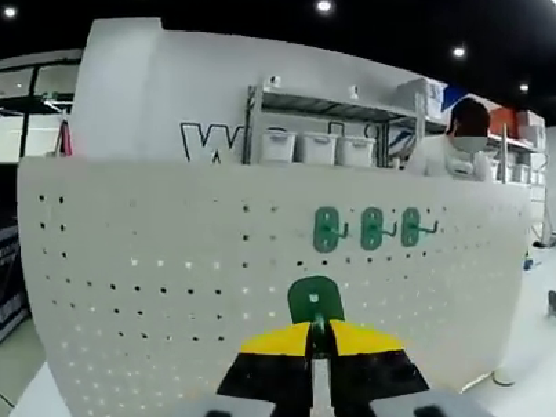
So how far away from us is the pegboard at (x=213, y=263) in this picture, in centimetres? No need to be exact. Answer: Around 26 cm
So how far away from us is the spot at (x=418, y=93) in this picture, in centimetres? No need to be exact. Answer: Around 250 cm
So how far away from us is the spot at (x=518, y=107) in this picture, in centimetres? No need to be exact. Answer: Around 356 cm
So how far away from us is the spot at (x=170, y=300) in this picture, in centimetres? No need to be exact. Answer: Around 25 cm
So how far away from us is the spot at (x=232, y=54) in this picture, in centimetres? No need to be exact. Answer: Around 252 cm
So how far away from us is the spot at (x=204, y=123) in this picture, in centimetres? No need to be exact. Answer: Around 252 cm
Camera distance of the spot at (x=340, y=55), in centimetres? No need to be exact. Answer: Around 280 cm
